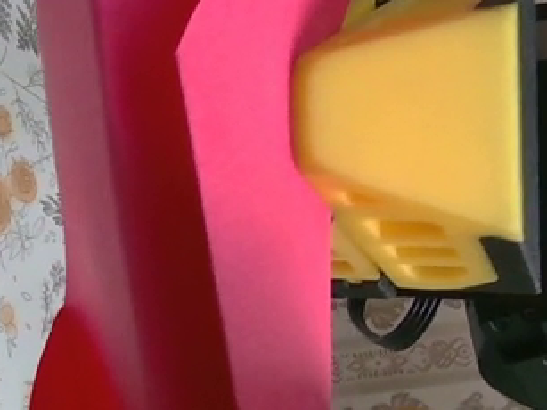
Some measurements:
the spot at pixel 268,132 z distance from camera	3.2in
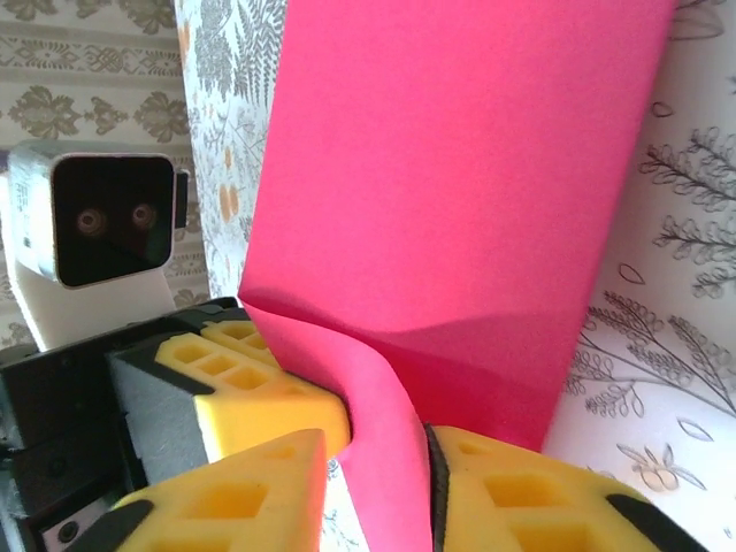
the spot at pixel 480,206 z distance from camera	4.2in
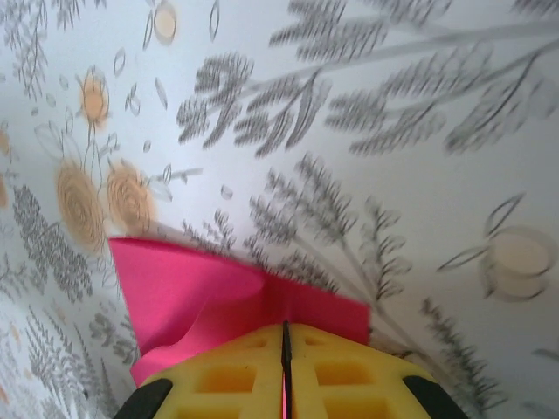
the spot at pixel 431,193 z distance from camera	2.5in
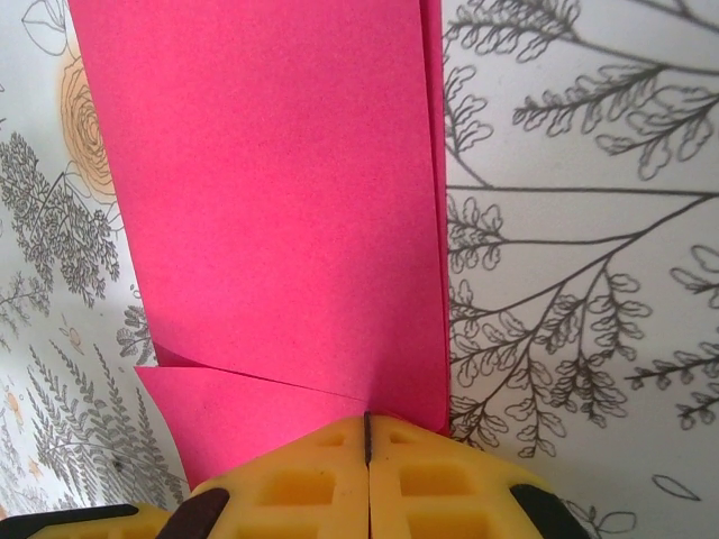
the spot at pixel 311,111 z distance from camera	3.1in
